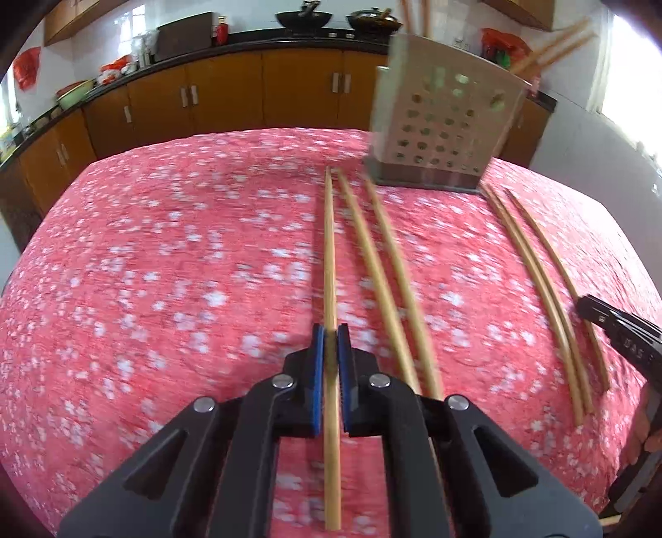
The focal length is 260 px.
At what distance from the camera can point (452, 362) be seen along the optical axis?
126 millimetres

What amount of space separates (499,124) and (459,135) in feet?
0.156

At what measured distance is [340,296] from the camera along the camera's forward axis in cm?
15.0

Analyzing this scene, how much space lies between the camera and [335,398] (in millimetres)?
110

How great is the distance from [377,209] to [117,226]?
23.9 cm

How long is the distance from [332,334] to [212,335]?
6.6cm

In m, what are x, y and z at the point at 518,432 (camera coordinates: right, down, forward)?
(0.111, 0.095, 0.095)

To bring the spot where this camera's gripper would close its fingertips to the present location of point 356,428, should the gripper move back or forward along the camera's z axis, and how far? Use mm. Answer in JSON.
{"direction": "back", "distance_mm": 64}

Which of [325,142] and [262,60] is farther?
[262,60]

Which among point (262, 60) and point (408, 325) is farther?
point (262, 60)

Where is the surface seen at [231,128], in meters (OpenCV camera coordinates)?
(-0.524, -0.754, 1.124)

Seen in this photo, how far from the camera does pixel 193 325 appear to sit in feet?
0.421

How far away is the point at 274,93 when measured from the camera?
1.017 m

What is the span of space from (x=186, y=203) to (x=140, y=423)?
7.06 inches

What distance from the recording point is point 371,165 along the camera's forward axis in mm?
231

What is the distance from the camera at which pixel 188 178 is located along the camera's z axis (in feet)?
0.724

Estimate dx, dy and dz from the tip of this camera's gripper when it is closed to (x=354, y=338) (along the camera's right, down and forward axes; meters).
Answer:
(0.013, 0.002, 0.003)

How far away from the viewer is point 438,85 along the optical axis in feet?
0.487

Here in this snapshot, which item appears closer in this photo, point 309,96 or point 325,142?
point 325,142

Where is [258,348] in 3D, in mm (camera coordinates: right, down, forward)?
(-37, 41, 125)

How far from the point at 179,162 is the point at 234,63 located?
108.1 cm

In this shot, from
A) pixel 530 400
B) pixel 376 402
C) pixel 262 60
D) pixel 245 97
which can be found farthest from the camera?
pixel 245 97

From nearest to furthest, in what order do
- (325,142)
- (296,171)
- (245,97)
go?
(296,171)
(325,142)
(245,97)

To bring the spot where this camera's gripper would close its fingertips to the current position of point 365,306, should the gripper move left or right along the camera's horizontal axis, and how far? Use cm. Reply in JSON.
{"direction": "right", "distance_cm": 2.1}

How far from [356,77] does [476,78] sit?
3.858 feet

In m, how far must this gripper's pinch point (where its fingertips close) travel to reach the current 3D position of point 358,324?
0.018

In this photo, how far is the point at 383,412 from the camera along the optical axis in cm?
6.8
